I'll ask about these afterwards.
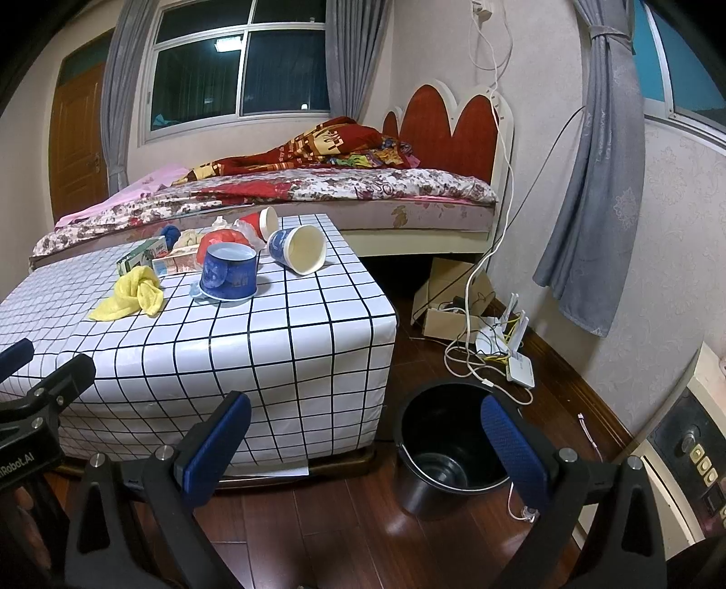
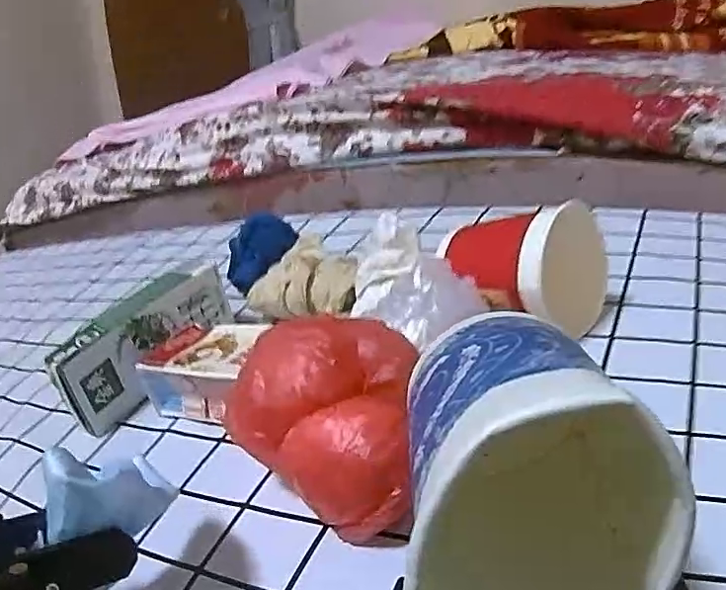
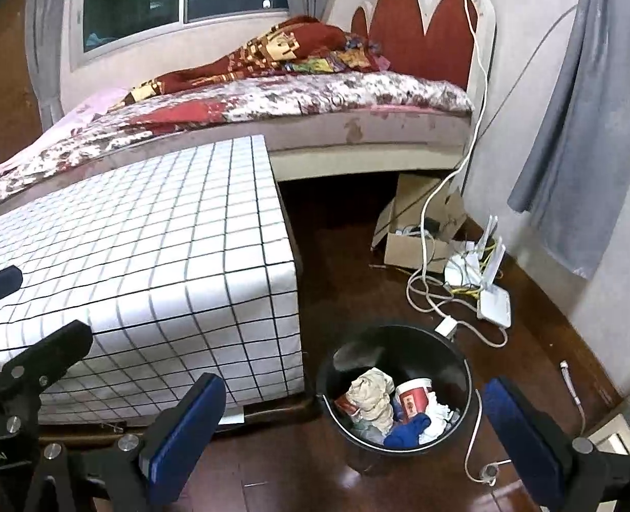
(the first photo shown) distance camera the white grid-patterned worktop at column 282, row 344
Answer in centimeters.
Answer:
Around 28.9 centimetres.
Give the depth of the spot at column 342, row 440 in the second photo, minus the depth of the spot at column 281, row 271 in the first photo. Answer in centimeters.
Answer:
-20.1 centimetres.
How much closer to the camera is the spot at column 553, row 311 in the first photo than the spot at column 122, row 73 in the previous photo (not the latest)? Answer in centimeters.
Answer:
175.5 centimetres.
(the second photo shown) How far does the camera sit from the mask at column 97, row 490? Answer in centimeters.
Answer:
Around 18.7 centimetres.
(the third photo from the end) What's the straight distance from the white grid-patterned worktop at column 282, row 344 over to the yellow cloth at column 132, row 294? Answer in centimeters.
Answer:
Around 25.8 centimetres.
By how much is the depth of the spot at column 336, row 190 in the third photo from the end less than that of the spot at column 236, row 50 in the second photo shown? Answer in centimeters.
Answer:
149.3 centimetres.
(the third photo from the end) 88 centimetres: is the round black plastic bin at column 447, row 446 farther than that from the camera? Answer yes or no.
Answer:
No.
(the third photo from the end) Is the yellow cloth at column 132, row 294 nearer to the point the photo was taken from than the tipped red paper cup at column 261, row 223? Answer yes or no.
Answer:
Yes.
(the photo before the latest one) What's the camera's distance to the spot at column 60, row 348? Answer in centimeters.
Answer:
Around 36.0 centimetres.
